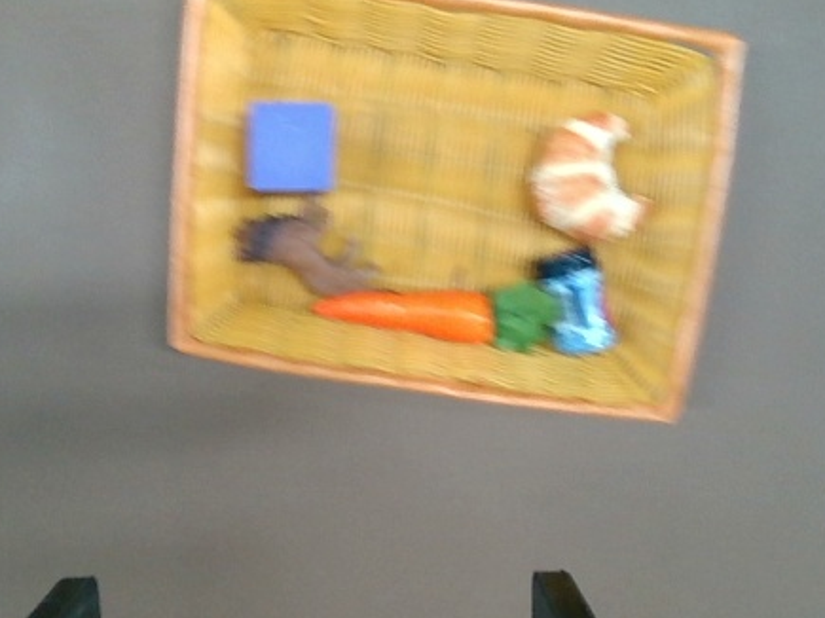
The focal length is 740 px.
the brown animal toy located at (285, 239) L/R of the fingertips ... left
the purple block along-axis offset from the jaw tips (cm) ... 38
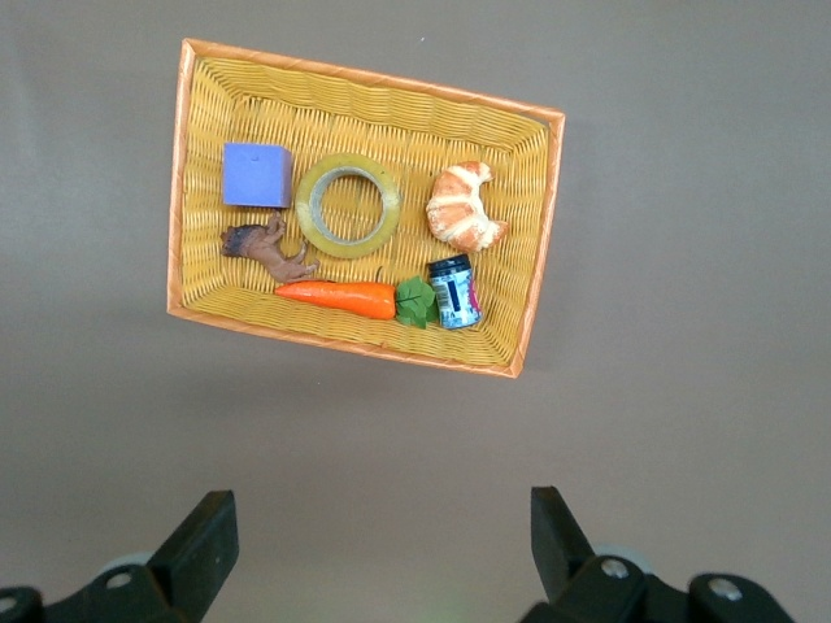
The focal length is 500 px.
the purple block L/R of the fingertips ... left
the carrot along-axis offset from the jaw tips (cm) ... 42
